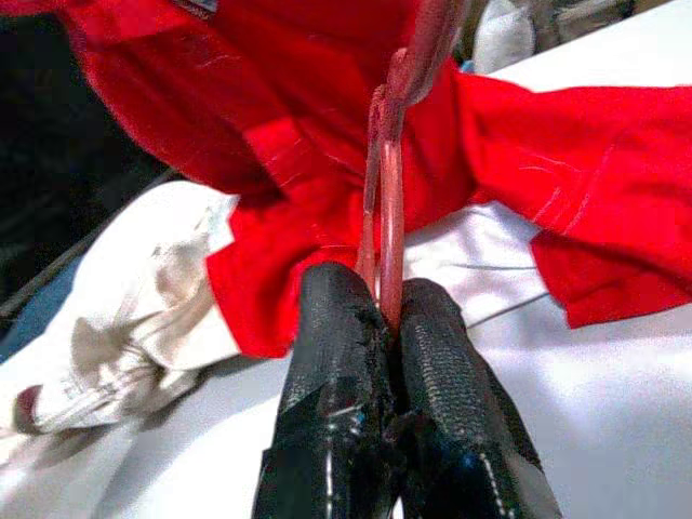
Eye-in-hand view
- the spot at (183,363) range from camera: 12.1 inches
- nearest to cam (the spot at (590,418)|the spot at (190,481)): the spot at (590,418)
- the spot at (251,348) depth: 9.6 inches
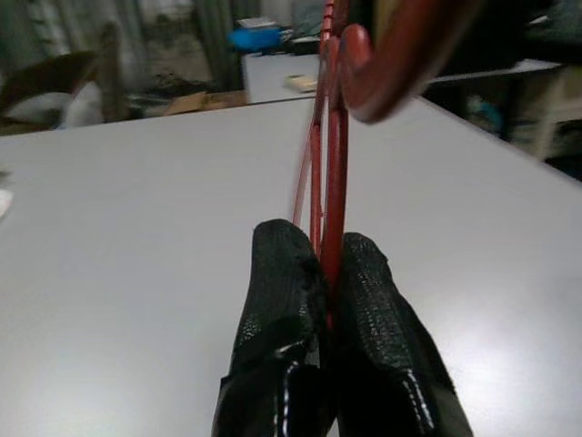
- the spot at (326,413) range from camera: 2.4 inches
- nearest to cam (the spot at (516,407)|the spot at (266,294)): the spot at (266,294)
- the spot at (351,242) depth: 3.3 inches
